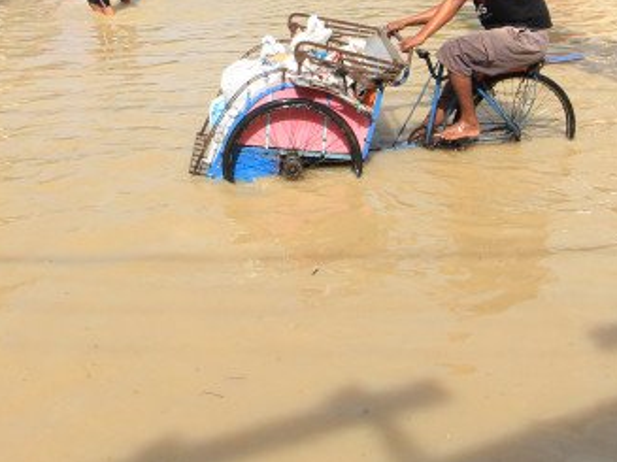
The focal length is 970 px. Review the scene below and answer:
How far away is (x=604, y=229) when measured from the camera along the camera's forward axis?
18.2ft

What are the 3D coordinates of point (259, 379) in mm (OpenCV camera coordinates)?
(-206, 596, 3967)

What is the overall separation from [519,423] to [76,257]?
252 centimetres

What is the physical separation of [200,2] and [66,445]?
12496 mm

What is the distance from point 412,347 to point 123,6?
38.7 ft

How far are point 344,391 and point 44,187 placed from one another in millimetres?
3175

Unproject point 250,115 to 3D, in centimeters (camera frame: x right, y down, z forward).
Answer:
(-36, -70, 588)

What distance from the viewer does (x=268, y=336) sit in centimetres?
432

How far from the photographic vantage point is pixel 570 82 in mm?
9341

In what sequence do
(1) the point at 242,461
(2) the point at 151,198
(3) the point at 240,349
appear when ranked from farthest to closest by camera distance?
1. (2) the point at 151,198
2. (3) the point at 240,349
3. (1) the point at 242,461

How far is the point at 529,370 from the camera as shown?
4087mm

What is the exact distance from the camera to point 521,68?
6.47 metres

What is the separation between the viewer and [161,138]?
24.2 ft

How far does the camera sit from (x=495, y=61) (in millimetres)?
6366

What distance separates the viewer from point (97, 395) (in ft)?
12.6

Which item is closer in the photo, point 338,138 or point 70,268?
point 70,268

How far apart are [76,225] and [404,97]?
389cm

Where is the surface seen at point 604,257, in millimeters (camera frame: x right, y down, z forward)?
(1474, 120, 5162)

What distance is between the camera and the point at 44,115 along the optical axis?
8144 millimetres

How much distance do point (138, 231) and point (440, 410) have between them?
7.64 feet

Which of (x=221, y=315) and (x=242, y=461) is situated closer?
(x=242, y=461)

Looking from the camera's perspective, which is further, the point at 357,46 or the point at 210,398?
the point at 357,46

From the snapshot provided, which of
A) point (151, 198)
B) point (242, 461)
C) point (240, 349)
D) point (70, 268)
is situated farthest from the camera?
point (151, 198)
